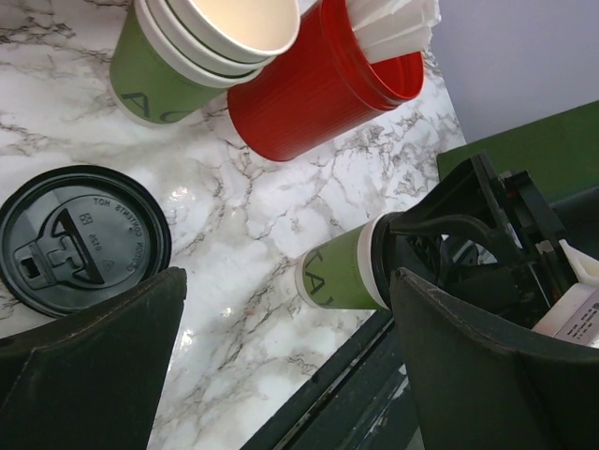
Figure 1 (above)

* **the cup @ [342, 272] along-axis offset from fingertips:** 0.09 metres
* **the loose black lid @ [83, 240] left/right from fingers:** 0.13 metres to the left
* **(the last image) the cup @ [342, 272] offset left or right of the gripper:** 0.04 metres to the right
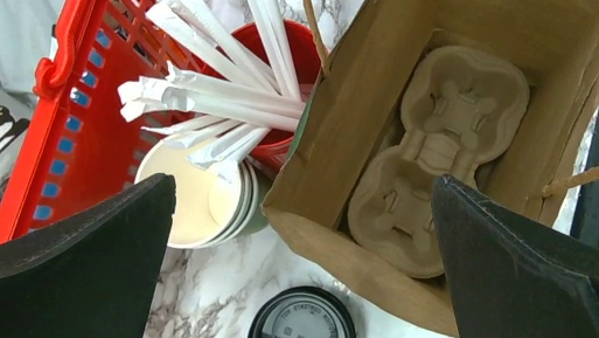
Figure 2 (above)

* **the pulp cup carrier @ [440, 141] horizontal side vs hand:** right
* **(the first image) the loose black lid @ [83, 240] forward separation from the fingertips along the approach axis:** 0.05 metres
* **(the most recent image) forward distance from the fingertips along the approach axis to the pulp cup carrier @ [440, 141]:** 0.18 metres
